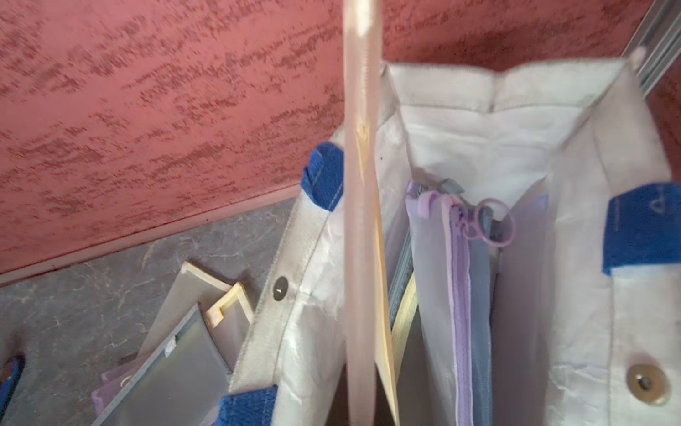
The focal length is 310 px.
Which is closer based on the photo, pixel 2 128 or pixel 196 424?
pixel 2 128

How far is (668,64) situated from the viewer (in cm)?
31.8

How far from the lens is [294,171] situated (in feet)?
1.538

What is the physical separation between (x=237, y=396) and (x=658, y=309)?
0.209m

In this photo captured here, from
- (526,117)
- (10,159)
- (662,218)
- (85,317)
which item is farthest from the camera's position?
(85,317)

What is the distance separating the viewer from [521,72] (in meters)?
0.173

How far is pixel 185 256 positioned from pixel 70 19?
1.140 ft

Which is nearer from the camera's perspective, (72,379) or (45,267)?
(72,379)

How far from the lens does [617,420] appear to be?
134mm

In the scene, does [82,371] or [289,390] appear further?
[82,371]

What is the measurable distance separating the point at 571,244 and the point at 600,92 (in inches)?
3.37

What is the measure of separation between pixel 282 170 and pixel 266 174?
0.97 inches

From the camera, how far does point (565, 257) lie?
0.632 ft

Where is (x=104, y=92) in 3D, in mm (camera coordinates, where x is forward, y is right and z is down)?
(294, -221, -106)

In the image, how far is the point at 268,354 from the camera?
0.624 feet

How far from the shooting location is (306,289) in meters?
0.209

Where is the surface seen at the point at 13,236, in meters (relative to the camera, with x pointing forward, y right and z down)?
(0.534, -0.545, 0.036)

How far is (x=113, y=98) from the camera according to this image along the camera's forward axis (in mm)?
303

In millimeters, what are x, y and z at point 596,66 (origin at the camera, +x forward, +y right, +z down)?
(160, 140, -74)

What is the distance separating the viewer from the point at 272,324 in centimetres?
19.1

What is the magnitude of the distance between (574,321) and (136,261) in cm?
61.3

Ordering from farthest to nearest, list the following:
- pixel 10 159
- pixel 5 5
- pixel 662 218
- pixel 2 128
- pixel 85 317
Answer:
pixel 85 317 > pixel 10 159 > pixel 2 128 > pixel 5 5 > pixel 662 218

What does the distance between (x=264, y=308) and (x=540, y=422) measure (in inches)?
7.25
